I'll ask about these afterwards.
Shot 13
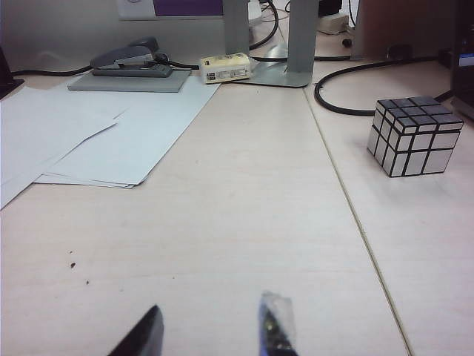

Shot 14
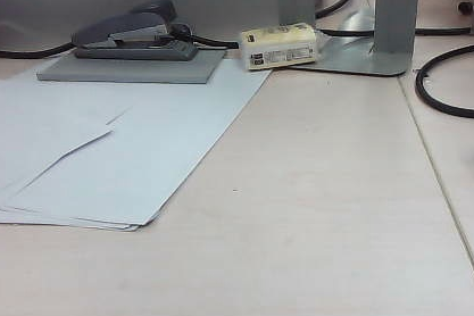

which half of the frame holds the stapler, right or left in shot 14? left
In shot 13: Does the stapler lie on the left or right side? left
